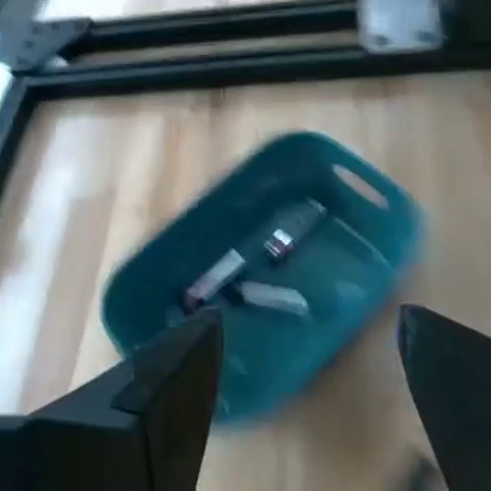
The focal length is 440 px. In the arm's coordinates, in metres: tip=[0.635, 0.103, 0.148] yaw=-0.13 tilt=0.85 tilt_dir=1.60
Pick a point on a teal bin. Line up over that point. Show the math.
Teal bin: at (274, 273)
Spot straight below the gripper: (344, 406)
Error right in the picture ≈ -0.035 m
Error up in the picture ≈ 0.077 m
Picture right, in the arm's axes = (cos(yaw), sin(yaw)) = (cos(-0.13), sin(-0.13)) = (0.992, -0.130)
Picture up, in the arm's axes = (-sin(yaw), cos(yaw)) = (0.130, 0.992)
Move = error right × picture right + error up × picture up = -0.035 × (0.992, -0.130) + 0.077 × (0.130, 0.992) = (-0.025, 0.081) m
Target = tip + move = (0.635, 0.103) + (-0.025, 0.081) = (0.610, 0.184) m
Length of the move = √((-0.025)² + 0.081²) = 0.085 m
Lined up already (within 0.02 m)? 0.085 ≥ 0.02, so no
